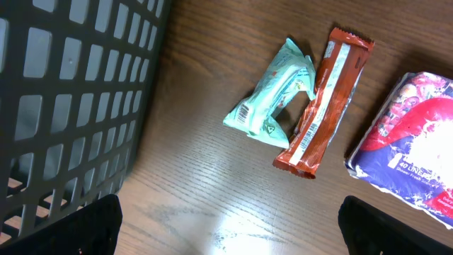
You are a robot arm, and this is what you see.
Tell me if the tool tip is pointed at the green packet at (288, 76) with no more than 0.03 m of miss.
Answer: No.
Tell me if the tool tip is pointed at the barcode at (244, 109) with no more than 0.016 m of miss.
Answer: No.
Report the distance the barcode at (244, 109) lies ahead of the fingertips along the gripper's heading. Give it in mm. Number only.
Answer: 172
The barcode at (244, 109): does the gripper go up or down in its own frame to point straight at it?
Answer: down
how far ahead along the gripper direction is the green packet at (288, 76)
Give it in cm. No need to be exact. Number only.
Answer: 17
